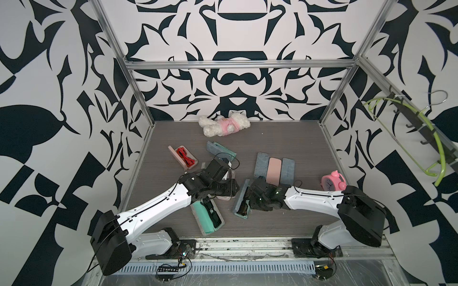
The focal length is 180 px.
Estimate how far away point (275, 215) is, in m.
0.843
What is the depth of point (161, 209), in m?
0.465
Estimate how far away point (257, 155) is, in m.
1.017
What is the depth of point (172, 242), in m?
0.639
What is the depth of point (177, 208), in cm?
50.5
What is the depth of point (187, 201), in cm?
51.3
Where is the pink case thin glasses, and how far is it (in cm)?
(273, 176), 94.2 cm
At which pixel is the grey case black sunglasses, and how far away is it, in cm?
(242, 209), 83.9 cm
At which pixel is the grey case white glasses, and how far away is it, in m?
(262, 158), 1.005 m
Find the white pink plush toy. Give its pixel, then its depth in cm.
(221, 125), 107.9 cm
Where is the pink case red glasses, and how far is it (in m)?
(181, 153), 1.029 m
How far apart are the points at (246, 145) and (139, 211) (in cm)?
74.7
